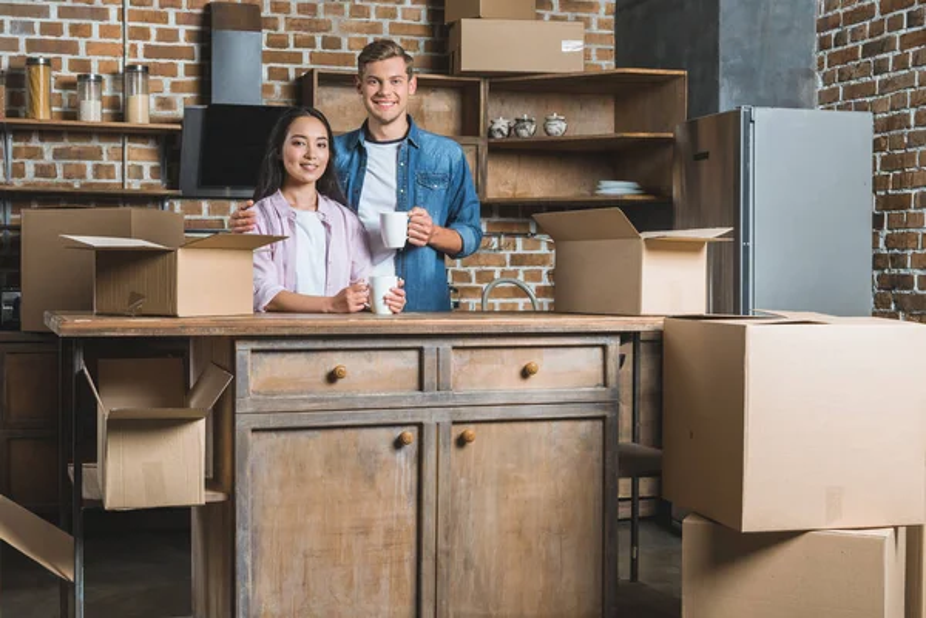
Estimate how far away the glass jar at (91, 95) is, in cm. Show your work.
Edge pixels: (89, 73), (89, 122)
True size: about 20.1 cm
Size in pixels = 122 - 73 = 49 px
Focal length: about 1190 px
Depth = focal length * true size / size in pixels = 1190 * 20.1 / 49 = 488.1 cm
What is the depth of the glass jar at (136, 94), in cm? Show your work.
Edge pixels: (136, 64), (137, 123)
True size: about 24.9 cm
Size in pixels = sqrt((137 - 136)^2 + (123 - 64)^2) = 59 px
Depth = focal length * true size / size in pixels = 1190 * 24.9 / 59 = 502.2 cm
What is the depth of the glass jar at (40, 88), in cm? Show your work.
Edge pixels: (39, 56), (38, 120)
True size: about 25.9 cm
Size in pixels = sqrt((39 - 38)^2 + (120 - 56)^2) = 64 px
Depth = focal length * true size / size in pixels = 1190 * 25.9 / 64 = 481.6 cm
